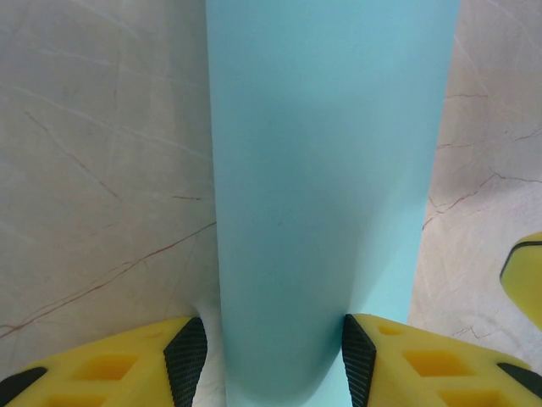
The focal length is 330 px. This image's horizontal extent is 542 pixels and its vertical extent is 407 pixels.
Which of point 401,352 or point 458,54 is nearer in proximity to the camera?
point 401,352

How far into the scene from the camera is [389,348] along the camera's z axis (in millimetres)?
69

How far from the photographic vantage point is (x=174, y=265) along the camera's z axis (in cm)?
8.2

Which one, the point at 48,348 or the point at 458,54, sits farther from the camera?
the point at 458,54

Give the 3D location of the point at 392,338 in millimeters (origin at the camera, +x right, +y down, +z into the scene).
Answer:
(28, 29, 73)

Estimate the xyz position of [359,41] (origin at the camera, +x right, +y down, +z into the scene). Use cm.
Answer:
(2.3, -4.0, 8.2)

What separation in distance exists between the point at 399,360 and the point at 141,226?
0.061 m

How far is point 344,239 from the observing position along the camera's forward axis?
0.096 meters

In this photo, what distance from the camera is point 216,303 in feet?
0.300

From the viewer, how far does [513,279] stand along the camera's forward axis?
9.4 cm

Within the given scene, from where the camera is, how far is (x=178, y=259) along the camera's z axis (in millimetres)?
82

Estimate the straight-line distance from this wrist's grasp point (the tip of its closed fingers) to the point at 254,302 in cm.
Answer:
1.0

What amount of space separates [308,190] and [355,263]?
0.101 ft

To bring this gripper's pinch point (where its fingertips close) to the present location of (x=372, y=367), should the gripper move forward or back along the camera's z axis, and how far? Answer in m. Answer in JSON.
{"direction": "back", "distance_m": 0.020}

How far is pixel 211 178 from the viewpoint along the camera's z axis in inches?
3.13

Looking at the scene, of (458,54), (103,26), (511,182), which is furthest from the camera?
(511,182)

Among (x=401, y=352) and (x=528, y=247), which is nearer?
(x=401, y=352)

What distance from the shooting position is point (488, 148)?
0.429 feet

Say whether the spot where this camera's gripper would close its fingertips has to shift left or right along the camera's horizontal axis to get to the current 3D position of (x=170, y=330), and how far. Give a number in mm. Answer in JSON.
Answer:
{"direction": "left", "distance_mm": 23}

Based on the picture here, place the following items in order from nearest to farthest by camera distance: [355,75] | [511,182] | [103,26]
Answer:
[103,26] → [355,75] → [511,182]

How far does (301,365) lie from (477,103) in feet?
0.358

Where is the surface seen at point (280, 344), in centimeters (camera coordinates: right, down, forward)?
(0.4, 4.1, 9.6)

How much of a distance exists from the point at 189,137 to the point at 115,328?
49 mm

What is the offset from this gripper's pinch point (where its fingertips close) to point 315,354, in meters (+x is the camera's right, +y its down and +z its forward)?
(0.014, 0.011, 0.009)

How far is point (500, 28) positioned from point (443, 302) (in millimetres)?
112

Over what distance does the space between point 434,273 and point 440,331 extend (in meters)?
0.040

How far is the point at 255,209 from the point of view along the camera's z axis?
83mm
